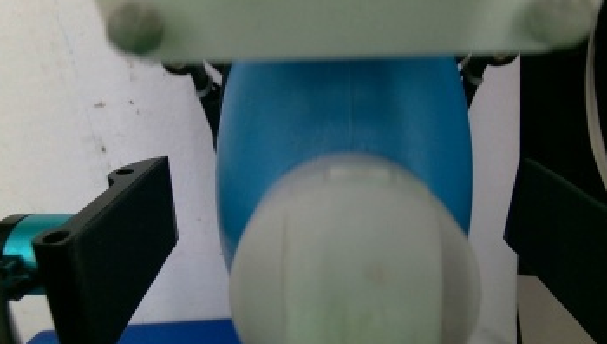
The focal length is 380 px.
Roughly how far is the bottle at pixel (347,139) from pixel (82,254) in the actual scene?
about 5.5 cm

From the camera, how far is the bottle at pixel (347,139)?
about 8.1 cm

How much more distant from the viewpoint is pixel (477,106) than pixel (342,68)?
about 16.8 cm

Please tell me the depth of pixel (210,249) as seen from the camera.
about 28.5 cm

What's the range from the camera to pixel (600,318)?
about 7.3 cm

